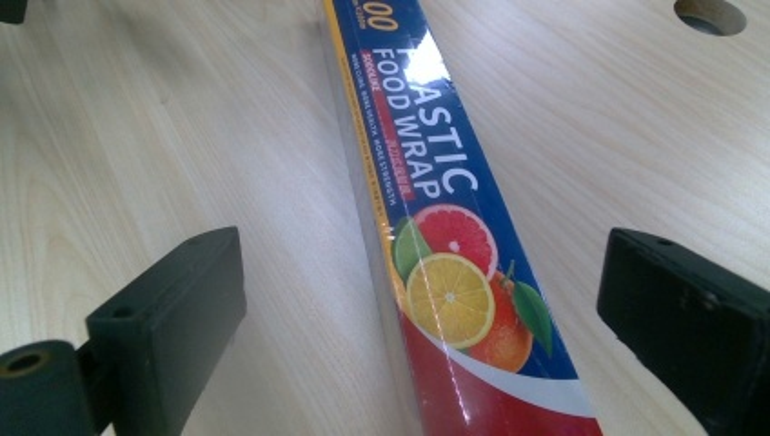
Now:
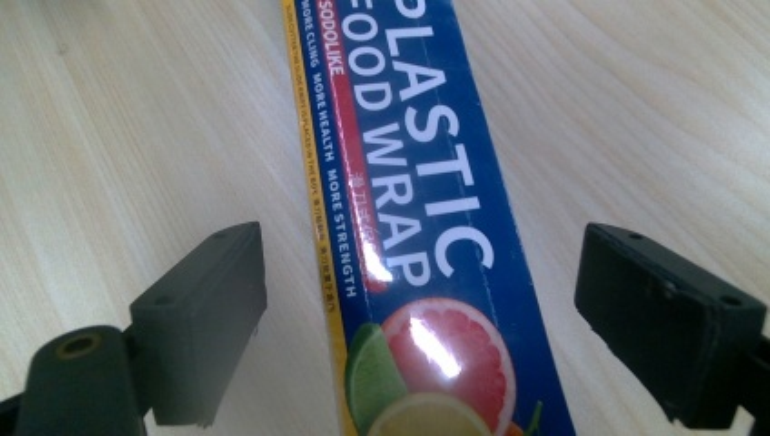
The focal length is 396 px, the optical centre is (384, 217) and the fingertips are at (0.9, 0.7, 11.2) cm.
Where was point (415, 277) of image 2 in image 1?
[430, 194]
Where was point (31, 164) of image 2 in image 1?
[139, 173]
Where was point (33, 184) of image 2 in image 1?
[140, 185]
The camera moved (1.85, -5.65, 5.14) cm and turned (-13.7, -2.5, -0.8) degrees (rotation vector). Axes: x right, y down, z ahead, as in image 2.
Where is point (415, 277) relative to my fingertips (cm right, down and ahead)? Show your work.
In image 1: (430, 194)
Lens distortion: small
With the camera's turn undone = (430, 194) rotated by (13.7, 2.5, 0.8) degrees = (451, 96)
Shift in y = 96 - 277 = -181 px
Pixels from centre = 96 - 217 = -121 px
Depth = (focal length × move down - pixels from centre × move ahead) / shift = (396 × (-5.65) - (-121) × 5.14) / (-181) = (-2237.4 - (-621.94)) / (-181) = -1615.46 / (-181) = 8.9 cm
Right of the camera = (x - centre x) × depth / focal length = (415 - 384) × 8.9 / 396 = 0.7 cm
Down from the camera = (y - centre y) × depth / focal length = (277 - 217) × 8.9 / 396 = 1.3 cm
Offset = (right, down, depth) - fingertips = (0.7, 1.3, 8.9) - (0.9, 0.7, 11.2) = (-0.2, 0.6, -2.3) cm
Between the fingers? yes
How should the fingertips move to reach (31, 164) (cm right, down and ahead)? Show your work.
In image 1: (139, 173)
Lens distortion: small
With the camera's turn undone = (139, 173) rotated by (13.7, 2.5, 0.8) degrees = (150, 72)
Shift in x = 150 - 31 = 119 px
Pixels from centre = 150 - 384 = -234 px
Depth = (focal length × move right - pixels from centre × move ahead) / shift = (396 × 1.85 - (-234) × 5.14) / 119 = (732.6 - (-1202.76)) / 119 = 1935.36 / 119 = 16.3 cm
Right of the camera ≈ -14.7 cm
Down from the camera ≈ -2.2 cm
Offset = (right, down, depth) - fingertips = (-14.7, -2.2, 16.3) - (0.9, 0.7, 11.2) = (-15.6, -2.9, 5.1) cm
Between the fingers? no
